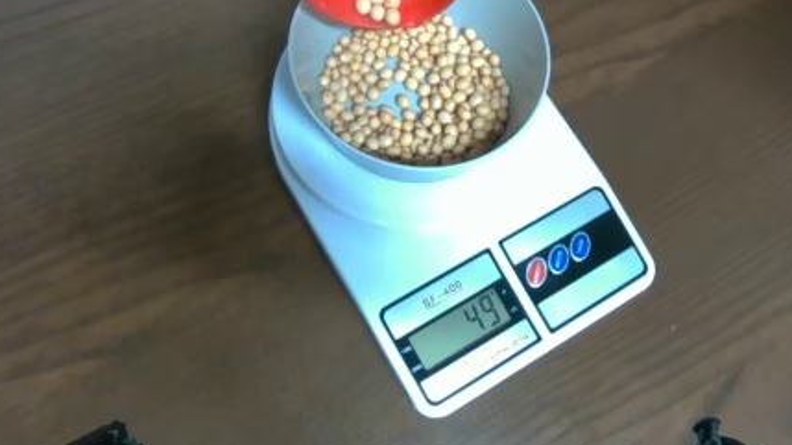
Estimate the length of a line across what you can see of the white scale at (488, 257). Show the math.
Actual span ≈ 15.0 cm
Edge pixels: (329, 257), (562, 117)
Span in pixels = √((562 - 329)² + (257 - 117)²) = 272 px
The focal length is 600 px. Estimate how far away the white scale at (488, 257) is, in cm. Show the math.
Distance = focal length · actual span / span in pixels = 600 · 15.0 / 272 = 33.1 cm
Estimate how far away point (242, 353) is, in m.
0.308
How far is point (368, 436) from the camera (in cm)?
30.3
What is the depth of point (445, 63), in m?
0.307
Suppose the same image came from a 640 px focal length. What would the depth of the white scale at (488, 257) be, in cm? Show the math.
Distance = focal length · actual span / span in pixels = 640 · 15.0 / 272 = 35.3 cm
